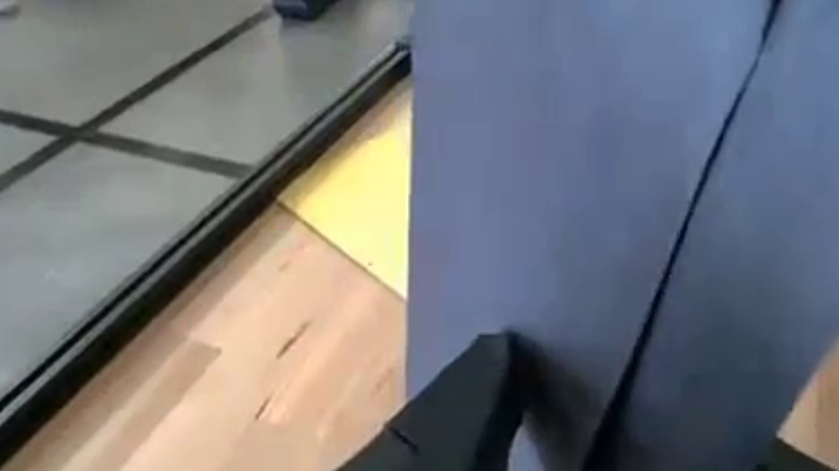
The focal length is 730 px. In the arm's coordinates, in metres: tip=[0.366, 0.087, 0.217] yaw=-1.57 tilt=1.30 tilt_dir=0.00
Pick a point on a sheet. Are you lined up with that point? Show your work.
Sheet: at (652, 152)
Going straight down, the gripper lands at: (546, 372)
Gap right in the picture: about 0.008 m
Gap up in the picture: about -0.011 m, after correcting for the viewing angle (in raw pixels, the point is above the landing spot)
Picture right, in the arm's axes = (cos(yaw), sin(yaw)) = (cos(-1.57), sin(-1.57)) = (0.001, -1.000)
Picture up, in the arm's axes = (-sin(yaw), cos(yaw)) = (1.000, 0.001)
Move = gap right * picture right + gap up * picture up = 0.008 * (0.001, -1.000) + (-0.011) * (1.000, 0.001) = (-0.011, -0.008) m
Target = tip + move = (0.366, 0.087) + (-0.011, -0.008) = (0.355, 0.079) m
Length of the move = sqrt((-0.011)^2 + (-0.008)^2) = 0.014 m
Lined up (within 0.02 m)? 0.014 < 0.02, so yes
